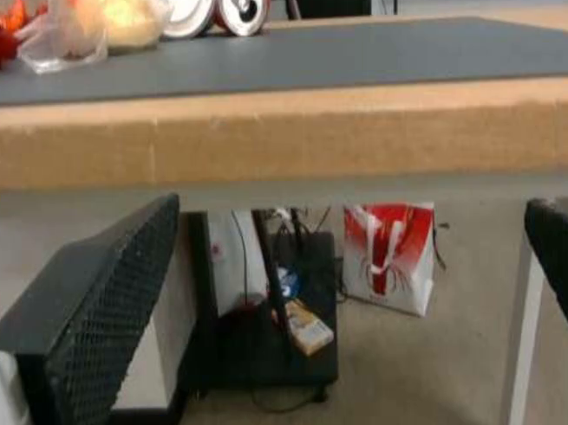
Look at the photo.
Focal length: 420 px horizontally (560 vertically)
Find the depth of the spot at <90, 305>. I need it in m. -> ~0.08 m
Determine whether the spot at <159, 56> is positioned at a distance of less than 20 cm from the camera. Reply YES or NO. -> NO
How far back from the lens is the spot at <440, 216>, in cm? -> ~194 cm
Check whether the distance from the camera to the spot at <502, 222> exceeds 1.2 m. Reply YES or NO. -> YES
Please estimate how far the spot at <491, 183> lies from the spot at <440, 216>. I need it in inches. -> ~74 in
